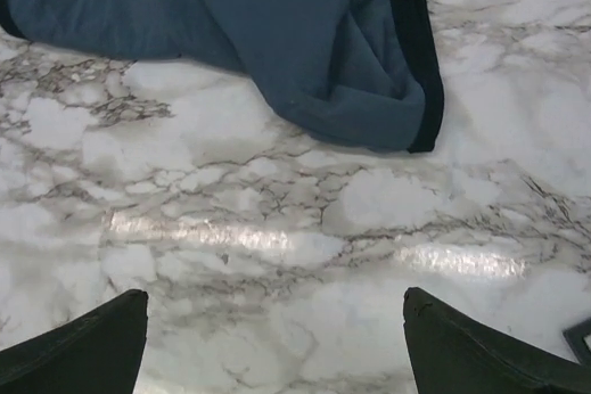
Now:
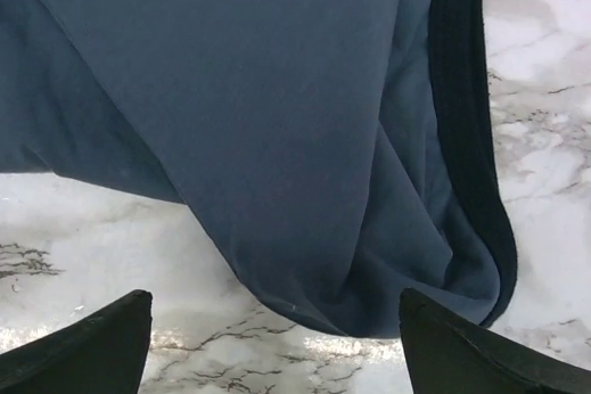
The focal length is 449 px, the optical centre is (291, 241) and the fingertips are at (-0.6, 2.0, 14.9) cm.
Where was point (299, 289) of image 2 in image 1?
[296, 87]
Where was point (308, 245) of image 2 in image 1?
[301, 69]
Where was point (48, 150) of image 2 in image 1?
[179, 39]
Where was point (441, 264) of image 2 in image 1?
[384, 87]
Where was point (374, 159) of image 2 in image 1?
[340, 24]
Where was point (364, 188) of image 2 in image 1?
[332, 35]
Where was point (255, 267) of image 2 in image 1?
[274, 89]
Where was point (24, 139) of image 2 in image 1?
[169, 36]
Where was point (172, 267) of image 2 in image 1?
[235, 113]
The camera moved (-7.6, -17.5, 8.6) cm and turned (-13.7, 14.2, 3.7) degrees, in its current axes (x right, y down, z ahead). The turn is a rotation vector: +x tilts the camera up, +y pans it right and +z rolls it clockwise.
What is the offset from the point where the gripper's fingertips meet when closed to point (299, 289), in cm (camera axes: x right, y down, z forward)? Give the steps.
Same point in image 1: (296, 87)
Lens distortion: small
Without the rotation = (296, 87) rotated by (13.7, -14.2, -3.7) degrees = (160, -51)
Parallax in y = -51 − 289 = -340 px
Pixels from centre = -51 − 241 = -292 px
Depth = (focal length × move down − pixels from centre × move ahead) ÷ parallax = (449 × (-17.5) − (-292) × 8.6) ÷ (-340) = (-7857.5 − (-2511.2)) ÷ (-340) = -5346.3 ÷ (-340) = 15.7 cm
Right of the camera = (x − centre x) × depth ÷ focal length = (299 − 291) × 15.7 ÷ 449 = 0.3 cm
Down from the camera = (y − centre y) × depth ÷ focal length = (289 − 241) × 15.7 ÷ 449 = 1.7 cm
Offset = (right, down, depth) − fingertips = (0.3, 1.7, 15.7) − (-0.6, 2.0, 14.9) = (0.9, -0.3, 0.8) cm
Between the fingers? maybe
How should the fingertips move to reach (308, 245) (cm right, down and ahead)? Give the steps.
Same point in image 1: (301, 69)
Lens distortion: small
Without the rotation = (301, 69) rotated by (13.7, -14.2, -3.7) degrees = (164, -74)
Parallax in y = -74 − 245 = -319 px
Pixels from centre = -74 − 241 = -315 px
Depth = (focal length × move down − pixels from centre × move ahead) ÷ parallax = (449 × (-17.5) − (-315) × 8.6) ÷ (-319) = (-7857.5 − (-2709)) ÷ (-319) = -5148.5 ÷ (-319) = 16.1 cm
Right of the camera = (x − centre x) × depth ÷ focal length = (308 − 291) × 16.1 ÷ 449 = 0.6 cm
Down from the camera = (y − centre y) × depth ÷ focal length = (245 − 241) × 16.1 ÷ 449 = 0.1 cm
Offset = (right, down, depth) − fingertips = (0.6, 0.1, 16.1) − (-0.6, 2.0, 14.9) = (1.2, -1.9, 1.2) cm
Between the fingers? no
